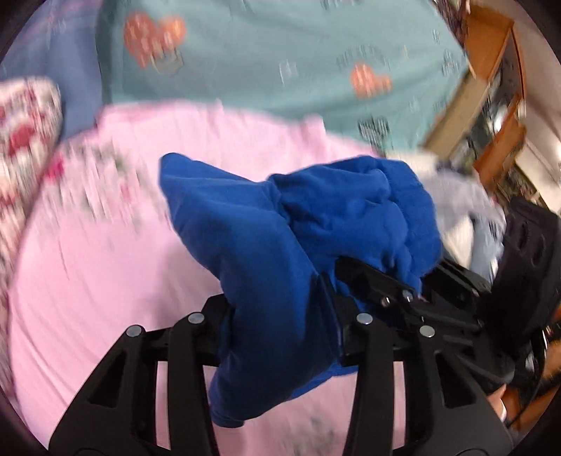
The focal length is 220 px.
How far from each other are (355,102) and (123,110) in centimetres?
63.4

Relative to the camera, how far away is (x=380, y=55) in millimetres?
443

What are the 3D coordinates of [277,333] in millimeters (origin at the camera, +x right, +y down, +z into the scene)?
(-1, 52, 93)

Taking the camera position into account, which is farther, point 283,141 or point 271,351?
point 283,141

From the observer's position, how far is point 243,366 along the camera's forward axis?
0.089m

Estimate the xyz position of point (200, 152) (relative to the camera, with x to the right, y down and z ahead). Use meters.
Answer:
(-0.157, -0.138, 0.387)

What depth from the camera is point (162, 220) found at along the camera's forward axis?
28.9 cm

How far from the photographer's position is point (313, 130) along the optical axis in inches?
20.35

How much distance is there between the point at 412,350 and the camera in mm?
60

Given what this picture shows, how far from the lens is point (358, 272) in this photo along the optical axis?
0.115 meters

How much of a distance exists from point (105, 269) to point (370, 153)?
0.761m

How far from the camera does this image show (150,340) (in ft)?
0.217

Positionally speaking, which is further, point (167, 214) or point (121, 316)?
point (167, 214)

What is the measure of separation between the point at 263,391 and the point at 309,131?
54.8 centimetres

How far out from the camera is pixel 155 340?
6.6 centimetres

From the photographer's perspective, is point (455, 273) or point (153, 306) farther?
point (153, 306)

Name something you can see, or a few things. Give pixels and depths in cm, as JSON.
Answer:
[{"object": "bedsheet", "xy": [105, 281], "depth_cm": 20.4}]

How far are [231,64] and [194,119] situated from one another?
0.518 ft
